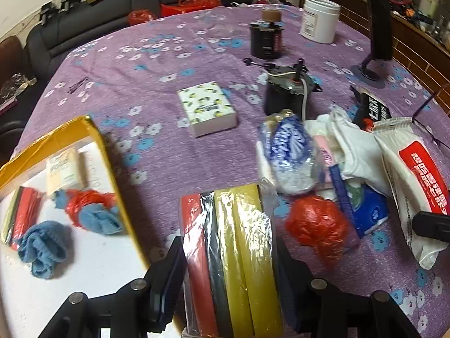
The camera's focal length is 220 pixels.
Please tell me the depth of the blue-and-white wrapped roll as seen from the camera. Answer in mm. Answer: Roughly 178 mm from the viewpoint.
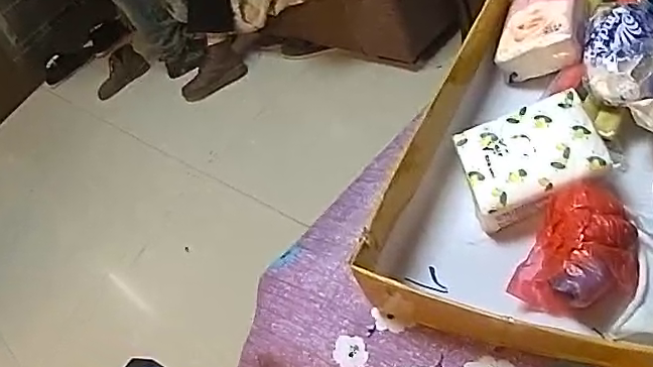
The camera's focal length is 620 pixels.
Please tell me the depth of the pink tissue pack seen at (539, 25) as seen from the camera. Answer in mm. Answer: Roughly 386 mm from the viewpoint.
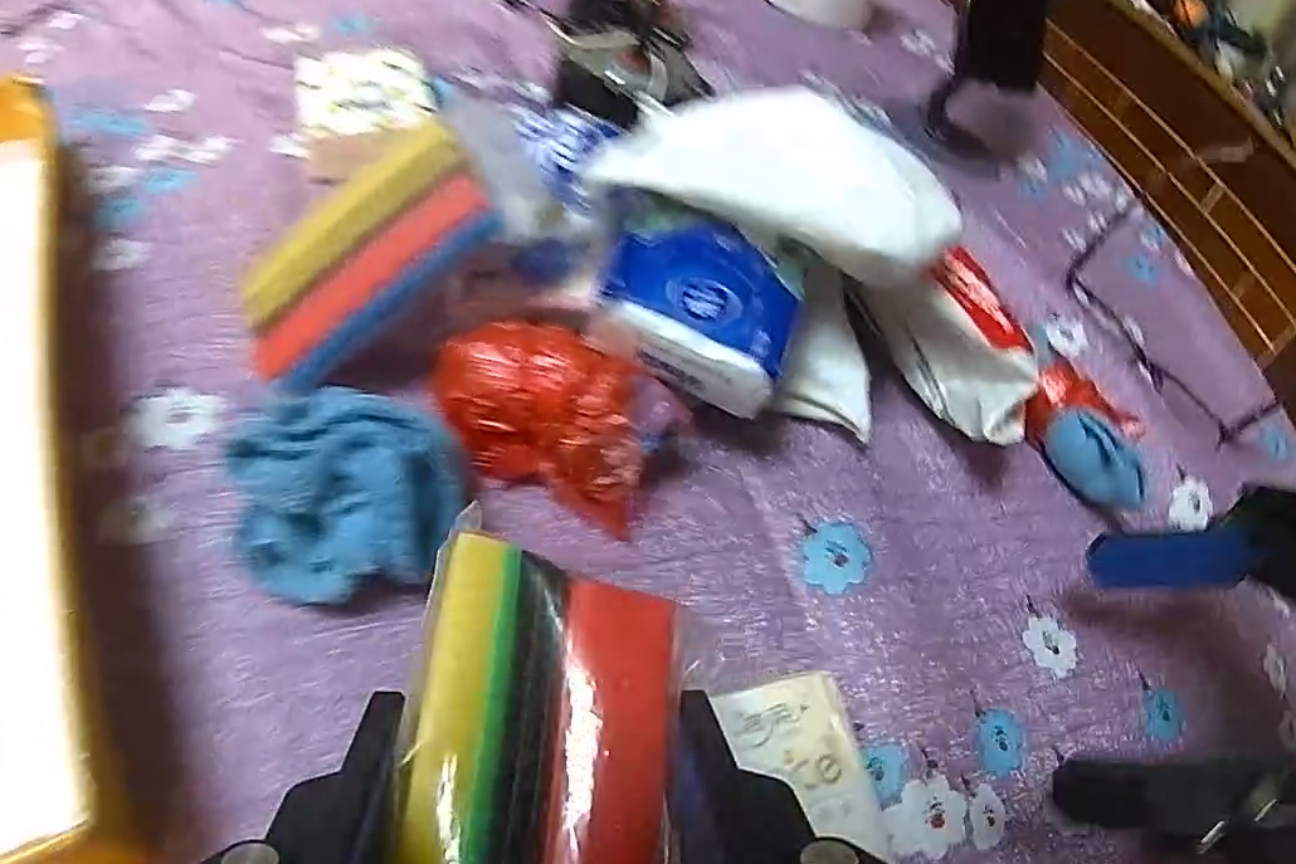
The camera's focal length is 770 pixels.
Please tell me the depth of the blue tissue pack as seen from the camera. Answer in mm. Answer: Roughly 202 mm from the viewpoint.
